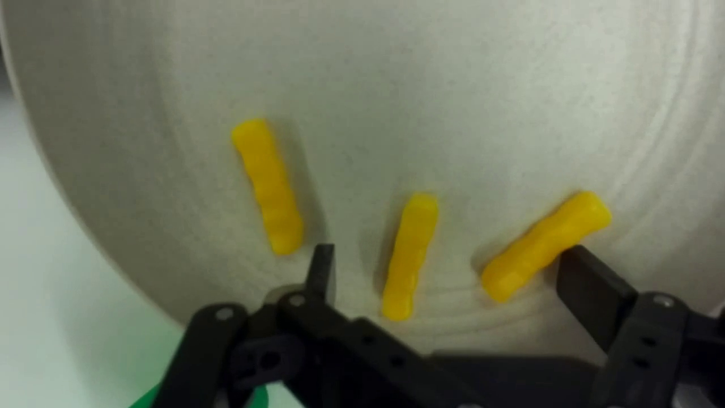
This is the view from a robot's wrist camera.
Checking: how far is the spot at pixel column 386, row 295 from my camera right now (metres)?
0.170 m.
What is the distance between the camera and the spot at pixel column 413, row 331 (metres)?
0.177 m.
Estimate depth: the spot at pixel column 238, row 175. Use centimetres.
16.6 cm.
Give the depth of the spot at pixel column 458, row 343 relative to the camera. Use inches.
6.8 in.
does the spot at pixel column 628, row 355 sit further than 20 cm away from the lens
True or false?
False.
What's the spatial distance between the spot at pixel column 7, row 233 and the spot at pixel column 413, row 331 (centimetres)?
19.5 cm.
